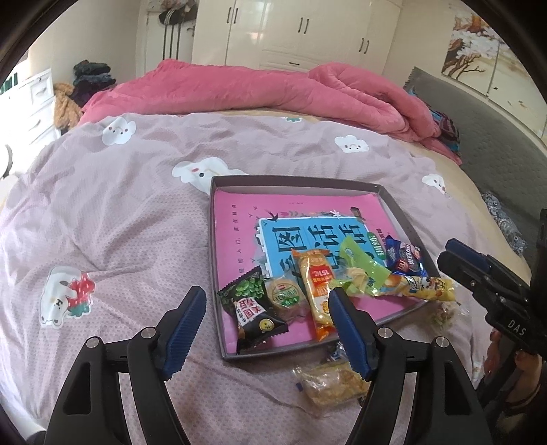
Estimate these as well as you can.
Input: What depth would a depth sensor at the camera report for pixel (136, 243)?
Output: 8.7 in
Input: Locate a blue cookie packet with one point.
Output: (403, 256)
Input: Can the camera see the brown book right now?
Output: no
